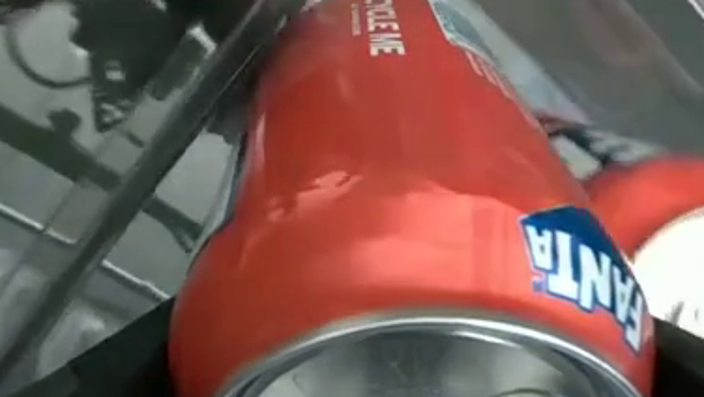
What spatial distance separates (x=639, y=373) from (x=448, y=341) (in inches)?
0.91

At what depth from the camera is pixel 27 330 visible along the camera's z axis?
9.24 inches

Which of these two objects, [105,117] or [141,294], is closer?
[105,117]

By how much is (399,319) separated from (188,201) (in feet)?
0.595

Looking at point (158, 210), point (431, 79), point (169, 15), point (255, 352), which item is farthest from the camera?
point (158, 210)

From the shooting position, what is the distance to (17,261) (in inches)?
8.87

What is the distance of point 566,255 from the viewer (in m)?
0.071

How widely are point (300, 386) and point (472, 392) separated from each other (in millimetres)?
21

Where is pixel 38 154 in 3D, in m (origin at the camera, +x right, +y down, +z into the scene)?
(-0.113, -0.016, 0.214)

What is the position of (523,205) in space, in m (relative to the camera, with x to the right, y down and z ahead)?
(0.021, 0.001, 0.074)

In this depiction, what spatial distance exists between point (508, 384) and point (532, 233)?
0.019m

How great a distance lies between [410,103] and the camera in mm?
92

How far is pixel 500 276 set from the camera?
2.64 inches

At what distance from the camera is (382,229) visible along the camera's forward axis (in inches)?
2.82

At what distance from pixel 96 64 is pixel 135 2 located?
0.025 metres

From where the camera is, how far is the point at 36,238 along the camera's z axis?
224 millimetres

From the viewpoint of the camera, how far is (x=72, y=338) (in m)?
0.240

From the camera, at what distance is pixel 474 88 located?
0.101 meters

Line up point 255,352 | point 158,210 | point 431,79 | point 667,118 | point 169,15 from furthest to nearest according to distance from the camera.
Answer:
1. point 667,118
2. point 158,210
3. point 169,15
4. point 431,79
5. point 255,352

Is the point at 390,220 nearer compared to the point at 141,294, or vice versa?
the point at 390,220

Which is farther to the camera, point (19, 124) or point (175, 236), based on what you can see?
point (175, 236)

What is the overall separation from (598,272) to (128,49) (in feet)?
0.603

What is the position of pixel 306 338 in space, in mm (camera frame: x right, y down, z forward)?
(-5, 15, 66)
